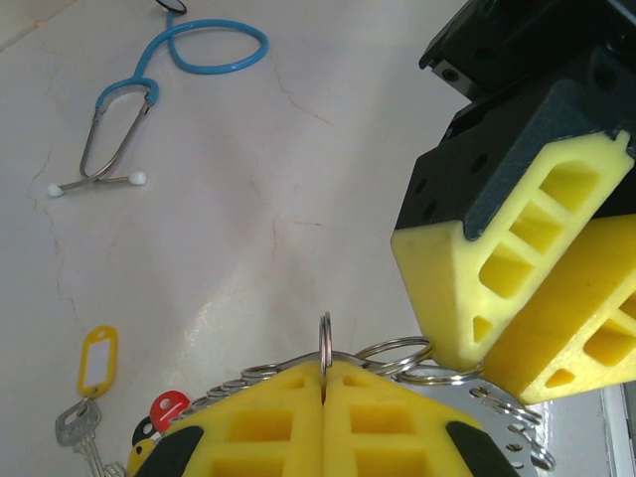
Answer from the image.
Seen from the camera, the red tag lies at a depth of 0.230 meters.
A ruler laid along the yellow-tagged key at <95, 378> would read about 0.047 meters.
Between the blue stethoscope and the yellow-tagged key at <95, 378>, the lens is nearest to the yellow-tagged key.
